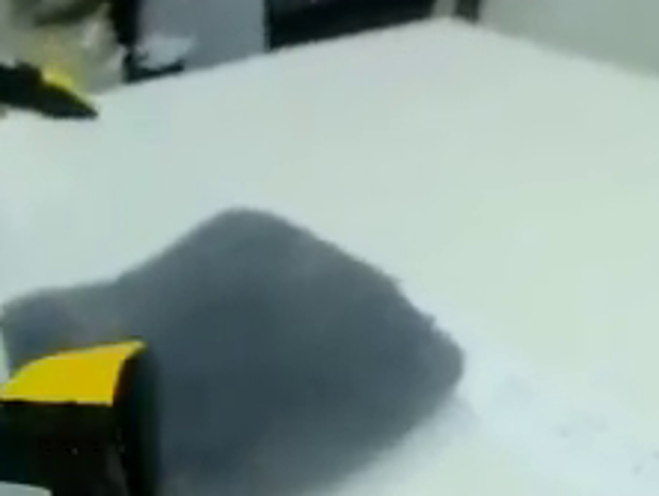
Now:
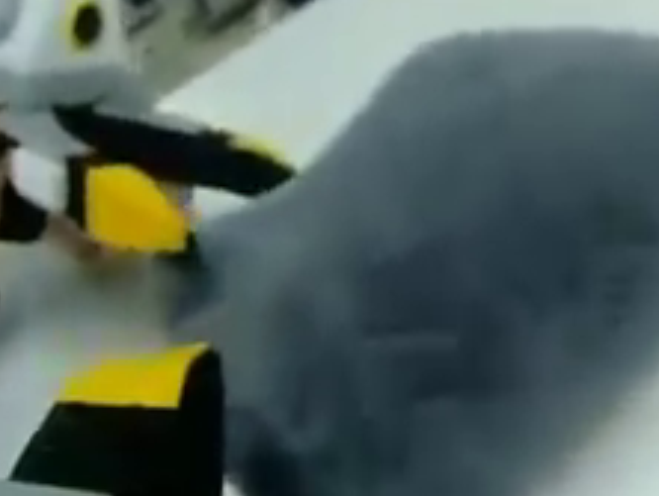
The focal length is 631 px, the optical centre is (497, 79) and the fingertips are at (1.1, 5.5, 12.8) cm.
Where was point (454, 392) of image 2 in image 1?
[190, 471]
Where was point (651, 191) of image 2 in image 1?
[351, 379]
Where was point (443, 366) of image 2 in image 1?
[196, 452]
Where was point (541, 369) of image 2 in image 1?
[240, 475]
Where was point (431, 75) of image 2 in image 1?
[231, 243]
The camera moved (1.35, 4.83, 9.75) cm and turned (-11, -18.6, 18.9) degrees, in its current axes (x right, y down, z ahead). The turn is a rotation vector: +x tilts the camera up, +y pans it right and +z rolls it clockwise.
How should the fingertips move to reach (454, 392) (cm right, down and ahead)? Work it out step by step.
Match in image 1: (190, 471)
Lens distortion: too large to triangulate
Depth by eye ~ 13.5 cm
Right of the camera ~ -1.0 cm
Down from the camera ~ 7.4 cm
Offset = (right, down, depth) - fingertips = (-1.0, 7.4, 13.5) - (1.1, 5.5, 12.8) = (-2.1, 1.9, 0.7) cm
Is that point where the fingertips would close? no
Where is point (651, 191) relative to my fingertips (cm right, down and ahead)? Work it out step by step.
Match in image 1: (351, 379)
Lens distortion: too large to triangulate
Depth by eye ~ 16.4 cm
Right of the camera = (x - centre x) * depth / focal length = (651 - 497) * 16.4 / 631 = 4.0 cm
Down from the camera = (y - centre y) * depth / focal length = (191 - 79) * 16.4 / 631 = 2.9 cm
Offset = (right, down, depth) - fingertips = (4.0, 2.9, 16.4) - (1.1, 5.5, 12.8) = (2.9, -2.6, 3.6) cm
Is that point where the fingertips would close? no
